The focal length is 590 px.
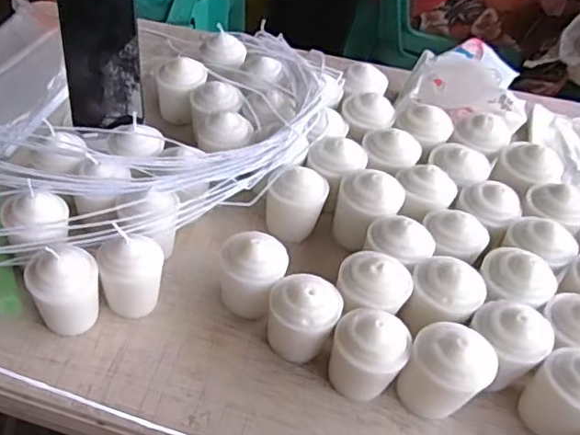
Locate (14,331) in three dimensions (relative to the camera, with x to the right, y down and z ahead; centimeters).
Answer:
(-23.7, 9.7, 46.4)

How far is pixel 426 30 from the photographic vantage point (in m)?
1.484

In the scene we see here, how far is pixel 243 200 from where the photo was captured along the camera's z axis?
55.8cm

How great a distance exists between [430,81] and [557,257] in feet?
0.856

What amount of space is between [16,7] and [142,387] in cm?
52.6

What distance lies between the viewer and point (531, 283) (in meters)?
0.521

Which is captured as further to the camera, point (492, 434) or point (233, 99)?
point (233, 99)

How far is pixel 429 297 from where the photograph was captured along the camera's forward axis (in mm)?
498

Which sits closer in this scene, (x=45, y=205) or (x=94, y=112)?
(x=45, y=205)

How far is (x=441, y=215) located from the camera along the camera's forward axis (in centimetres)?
56.5

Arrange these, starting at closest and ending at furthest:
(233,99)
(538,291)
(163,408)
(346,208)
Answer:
(163,408) < (538,291) < (346,208) < (233,99)

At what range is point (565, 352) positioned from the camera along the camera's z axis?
47.6cm

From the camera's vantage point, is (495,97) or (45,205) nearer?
(45,205)

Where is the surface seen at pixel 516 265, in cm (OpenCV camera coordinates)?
(18.1, 4.3, 52.6)

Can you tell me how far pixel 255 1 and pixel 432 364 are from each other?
2030mm

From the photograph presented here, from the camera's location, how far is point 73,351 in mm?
468

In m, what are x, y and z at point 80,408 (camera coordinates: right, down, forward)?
(-0.168, 0.153, 0.437)

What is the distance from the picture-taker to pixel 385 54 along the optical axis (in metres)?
1.522

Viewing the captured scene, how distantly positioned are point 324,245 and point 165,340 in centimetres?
19.7

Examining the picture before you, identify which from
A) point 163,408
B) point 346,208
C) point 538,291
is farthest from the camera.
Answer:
point 346,208

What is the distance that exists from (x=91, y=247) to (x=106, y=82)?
20.1 cm

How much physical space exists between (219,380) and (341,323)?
0.364ft

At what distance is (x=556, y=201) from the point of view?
0.607 meters
